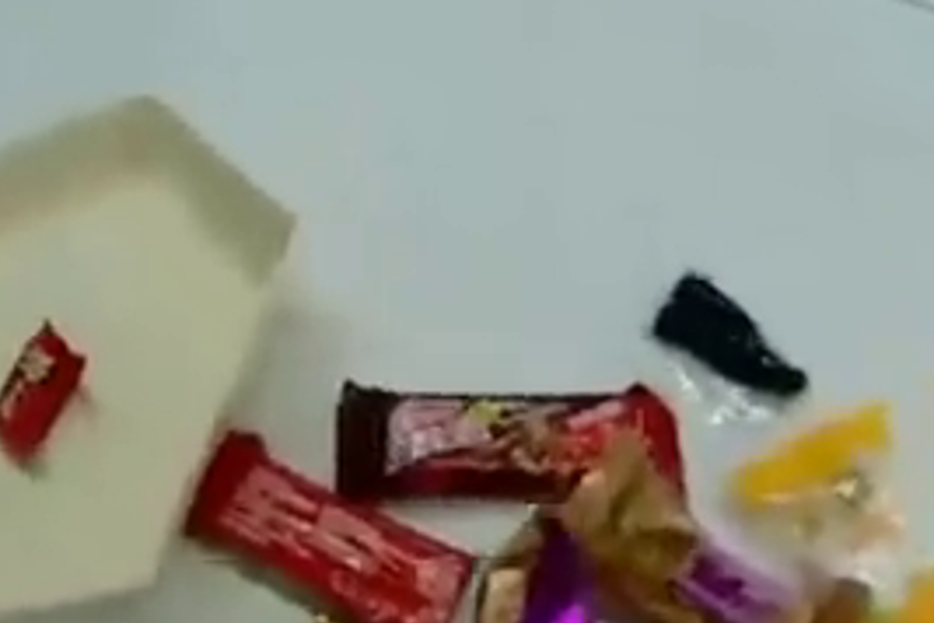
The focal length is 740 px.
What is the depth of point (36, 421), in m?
0.202
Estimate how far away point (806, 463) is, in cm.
18.9
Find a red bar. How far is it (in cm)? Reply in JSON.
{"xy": [330, 547], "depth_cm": 18.2}
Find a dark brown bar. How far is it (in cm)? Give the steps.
Position in the image: (505, 435)
Edge pixels: (337, 444), (680, 444)
Apparent span = 680 - 337 = 343 px
Actual span ≈ 9.5 cm
Depth = focal length × actual span / apparent span = 740 × 9.5 / 343 = 20.5 cm
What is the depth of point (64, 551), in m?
0.190
